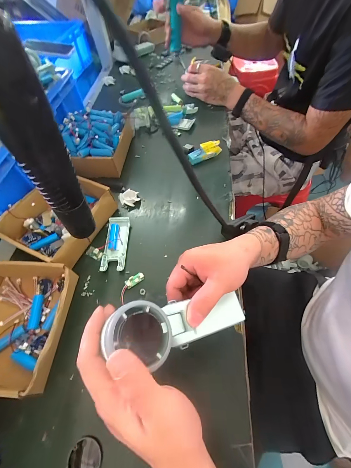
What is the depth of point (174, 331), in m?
0.203
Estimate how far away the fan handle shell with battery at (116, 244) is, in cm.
38.0
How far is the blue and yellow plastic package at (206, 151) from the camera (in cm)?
48.0
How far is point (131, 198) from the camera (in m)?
0.425
